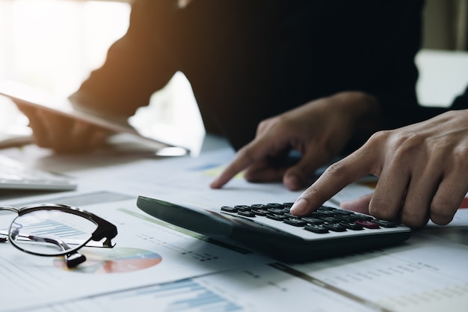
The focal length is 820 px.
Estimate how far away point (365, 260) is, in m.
0.508
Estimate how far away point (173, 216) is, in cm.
51.4
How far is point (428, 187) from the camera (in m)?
0.559
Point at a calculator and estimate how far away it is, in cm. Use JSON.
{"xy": [282, 229], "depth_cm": 49.9}
